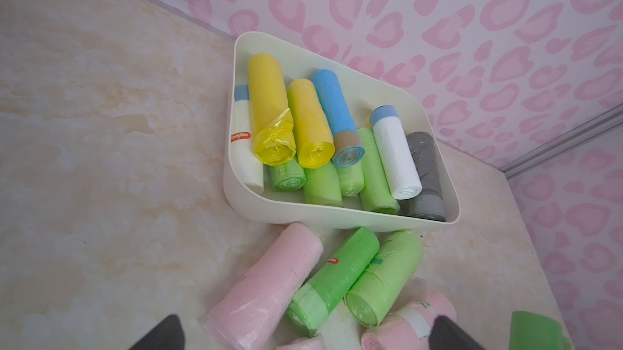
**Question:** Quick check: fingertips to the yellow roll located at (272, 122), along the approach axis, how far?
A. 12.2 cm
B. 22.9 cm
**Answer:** B

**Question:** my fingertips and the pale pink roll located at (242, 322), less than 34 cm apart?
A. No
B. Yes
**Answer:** B

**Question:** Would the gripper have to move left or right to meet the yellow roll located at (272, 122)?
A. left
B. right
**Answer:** A

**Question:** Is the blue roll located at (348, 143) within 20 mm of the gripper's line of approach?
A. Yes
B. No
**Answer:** B

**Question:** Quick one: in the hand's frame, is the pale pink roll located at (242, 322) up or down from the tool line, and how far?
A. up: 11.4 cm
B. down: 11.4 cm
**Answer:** B

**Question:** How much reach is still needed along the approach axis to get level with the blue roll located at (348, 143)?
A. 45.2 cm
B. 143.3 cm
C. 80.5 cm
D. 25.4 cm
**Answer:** D

